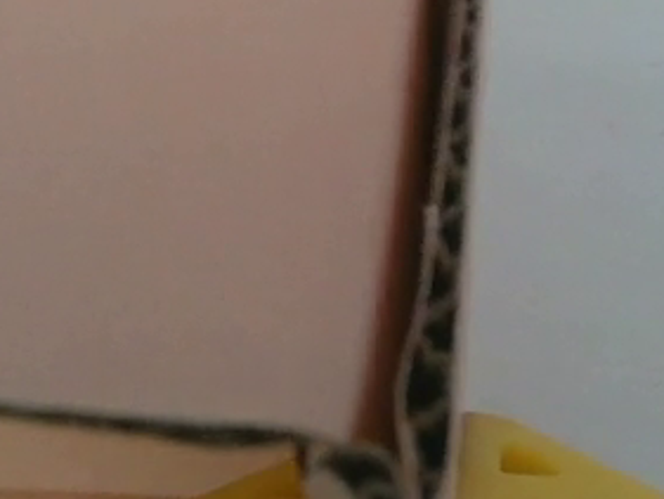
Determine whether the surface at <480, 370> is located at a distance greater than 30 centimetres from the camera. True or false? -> False
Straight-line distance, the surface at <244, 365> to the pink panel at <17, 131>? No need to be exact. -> 5 centimetres
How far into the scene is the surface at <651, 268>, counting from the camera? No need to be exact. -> 14 centimetres
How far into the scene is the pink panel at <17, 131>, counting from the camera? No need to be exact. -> 15 centimetres
